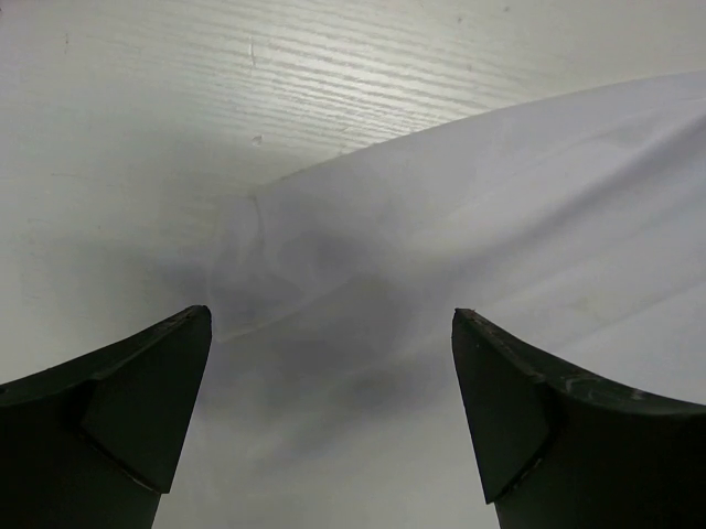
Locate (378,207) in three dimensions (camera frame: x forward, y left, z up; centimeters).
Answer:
(19.4, -1.5, 2.7)

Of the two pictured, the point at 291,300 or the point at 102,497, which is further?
the point at 291,300

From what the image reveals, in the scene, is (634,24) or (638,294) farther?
(638,294)

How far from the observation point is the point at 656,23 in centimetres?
18.1

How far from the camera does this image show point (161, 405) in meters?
0.111

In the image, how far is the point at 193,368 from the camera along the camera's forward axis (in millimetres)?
134

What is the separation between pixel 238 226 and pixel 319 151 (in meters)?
0.048

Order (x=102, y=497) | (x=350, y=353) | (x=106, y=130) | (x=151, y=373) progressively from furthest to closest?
(x=350, y=353) → (x=106, y=130) → (x=151, y=373) → (x=102, y=497)

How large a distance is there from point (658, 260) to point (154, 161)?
23.9 centimetres

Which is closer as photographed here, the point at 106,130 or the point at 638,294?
the point at 106,130

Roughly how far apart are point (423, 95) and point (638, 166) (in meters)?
0.106

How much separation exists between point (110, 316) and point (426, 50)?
18.3 centimetres

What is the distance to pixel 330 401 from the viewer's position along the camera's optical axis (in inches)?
8.64

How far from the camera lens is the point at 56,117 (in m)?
0.175

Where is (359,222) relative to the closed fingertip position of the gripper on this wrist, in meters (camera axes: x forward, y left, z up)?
(0.046, -0.012, 0.038)

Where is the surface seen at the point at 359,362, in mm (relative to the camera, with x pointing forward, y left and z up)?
(214, -7, -46)

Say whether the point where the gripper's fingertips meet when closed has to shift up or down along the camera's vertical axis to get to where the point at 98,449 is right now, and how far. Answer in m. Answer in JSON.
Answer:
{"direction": "down", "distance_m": 0.019}

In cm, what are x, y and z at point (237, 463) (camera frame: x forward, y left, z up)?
(22.6, 5.6, -10.2)

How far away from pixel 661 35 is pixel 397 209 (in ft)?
0.436

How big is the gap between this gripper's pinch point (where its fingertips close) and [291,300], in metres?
0.057

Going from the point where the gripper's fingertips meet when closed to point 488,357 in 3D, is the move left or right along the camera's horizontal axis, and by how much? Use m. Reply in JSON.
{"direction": "right", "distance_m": 0.042}

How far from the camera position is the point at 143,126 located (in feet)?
0.584

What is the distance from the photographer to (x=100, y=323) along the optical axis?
200mm

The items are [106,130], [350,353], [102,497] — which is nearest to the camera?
[102,497]

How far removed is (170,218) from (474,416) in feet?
0.480

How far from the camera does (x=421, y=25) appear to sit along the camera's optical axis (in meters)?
0.175

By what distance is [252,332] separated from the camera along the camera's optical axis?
206 mm
